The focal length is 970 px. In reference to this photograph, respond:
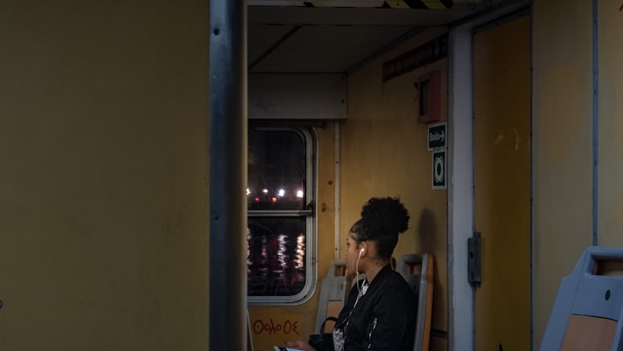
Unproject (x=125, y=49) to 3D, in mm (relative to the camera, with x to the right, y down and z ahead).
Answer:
(-592, -400, 3057)

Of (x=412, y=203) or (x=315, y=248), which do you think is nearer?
(x=412, y=203)

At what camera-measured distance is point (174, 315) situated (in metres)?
3.03

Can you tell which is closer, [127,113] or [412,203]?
[127,113]

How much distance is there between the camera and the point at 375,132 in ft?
24.6

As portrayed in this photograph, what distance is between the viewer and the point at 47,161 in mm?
3015

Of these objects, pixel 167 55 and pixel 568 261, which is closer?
pixel 167 55

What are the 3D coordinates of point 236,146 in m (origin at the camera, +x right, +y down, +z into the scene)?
(-0.24, -0.09, 3.04)

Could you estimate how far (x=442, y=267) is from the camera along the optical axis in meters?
5.98

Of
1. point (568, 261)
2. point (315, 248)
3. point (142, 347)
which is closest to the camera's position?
point (142, 347)

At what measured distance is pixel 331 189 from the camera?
8571 millimetres

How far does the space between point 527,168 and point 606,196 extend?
930mm

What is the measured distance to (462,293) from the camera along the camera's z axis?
18.9 feet

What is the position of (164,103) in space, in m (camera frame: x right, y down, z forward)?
(-0.47, -0.23, 3.06)

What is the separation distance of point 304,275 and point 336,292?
1.60 ft

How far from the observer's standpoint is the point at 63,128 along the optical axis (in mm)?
3026

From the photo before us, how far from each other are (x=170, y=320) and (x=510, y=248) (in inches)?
105

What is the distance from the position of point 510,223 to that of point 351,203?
3.16m

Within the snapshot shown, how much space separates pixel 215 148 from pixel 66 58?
0.55 m

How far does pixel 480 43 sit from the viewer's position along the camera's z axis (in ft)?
18.8

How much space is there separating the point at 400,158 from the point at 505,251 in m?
1.69

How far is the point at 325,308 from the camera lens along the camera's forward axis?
324 inches

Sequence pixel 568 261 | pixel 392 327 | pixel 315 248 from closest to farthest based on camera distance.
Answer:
1. pixel 568 261
2. pixel 392 327
3. pixel 315 248
